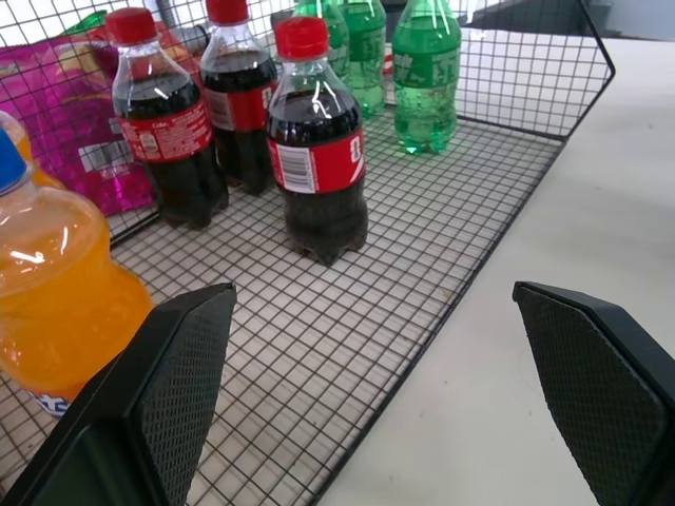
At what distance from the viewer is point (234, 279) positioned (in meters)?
0.302

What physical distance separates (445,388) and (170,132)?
243 mm

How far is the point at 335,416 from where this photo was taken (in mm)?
218

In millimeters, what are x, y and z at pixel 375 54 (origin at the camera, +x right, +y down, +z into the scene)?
(42, -214, 434)

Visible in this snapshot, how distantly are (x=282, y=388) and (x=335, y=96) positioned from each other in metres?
0.172

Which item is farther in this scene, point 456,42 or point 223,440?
point 456,42

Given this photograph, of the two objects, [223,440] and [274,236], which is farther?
[274,236]

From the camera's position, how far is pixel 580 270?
0.282 metres

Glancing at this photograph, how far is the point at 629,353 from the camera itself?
66mm

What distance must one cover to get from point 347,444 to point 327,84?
0.650 feet

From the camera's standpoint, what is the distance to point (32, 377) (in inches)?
6.47

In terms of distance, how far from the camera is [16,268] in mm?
140

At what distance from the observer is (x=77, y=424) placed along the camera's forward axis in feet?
0.186

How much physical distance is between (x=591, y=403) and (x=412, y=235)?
0.256 meters

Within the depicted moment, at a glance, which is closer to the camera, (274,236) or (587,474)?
(587,474)

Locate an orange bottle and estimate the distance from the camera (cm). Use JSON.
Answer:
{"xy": [58, 285], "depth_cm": 14.9}

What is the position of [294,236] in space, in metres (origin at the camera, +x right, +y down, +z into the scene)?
(-0.029, -0.014, 0.294)

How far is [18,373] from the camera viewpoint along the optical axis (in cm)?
16.5
